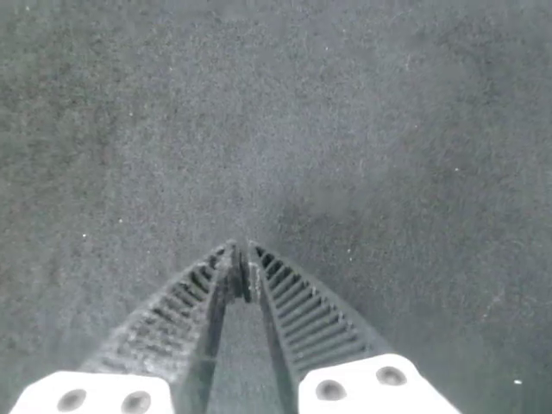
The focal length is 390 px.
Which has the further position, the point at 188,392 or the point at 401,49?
the point at 401,49

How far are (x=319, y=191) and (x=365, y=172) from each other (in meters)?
0.020

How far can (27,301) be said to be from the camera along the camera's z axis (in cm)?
14.7

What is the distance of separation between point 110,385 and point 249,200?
88 millimetres

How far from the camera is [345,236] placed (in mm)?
152

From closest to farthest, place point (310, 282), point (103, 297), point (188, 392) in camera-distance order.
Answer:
point (188, 392), point (310, 282), point (103, 297)

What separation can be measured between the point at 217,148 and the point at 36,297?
0.088 meters

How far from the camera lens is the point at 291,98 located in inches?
6.19

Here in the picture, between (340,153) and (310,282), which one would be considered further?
(340,153)

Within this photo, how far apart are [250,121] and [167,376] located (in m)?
0.103

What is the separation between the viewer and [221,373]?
0.145 metres

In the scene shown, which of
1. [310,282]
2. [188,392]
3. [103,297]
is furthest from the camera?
[103,297]

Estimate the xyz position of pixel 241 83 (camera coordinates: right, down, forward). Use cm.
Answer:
(-1.2, -4.8, 15.7)

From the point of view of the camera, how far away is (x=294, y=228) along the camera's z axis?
152 millimetres

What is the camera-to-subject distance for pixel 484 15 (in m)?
0.162

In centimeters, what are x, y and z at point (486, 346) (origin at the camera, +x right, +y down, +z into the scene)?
(8.2, 5.5, 15.0)

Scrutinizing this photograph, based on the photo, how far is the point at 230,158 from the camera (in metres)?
0.154

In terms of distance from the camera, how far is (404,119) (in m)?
0.157

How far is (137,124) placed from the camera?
155 millimetres

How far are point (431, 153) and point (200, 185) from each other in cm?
9.2

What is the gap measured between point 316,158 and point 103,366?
4.09 inches

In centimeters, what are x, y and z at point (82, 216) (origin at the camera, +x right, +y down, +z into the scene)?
(-7.2, 0.6, 15.1)
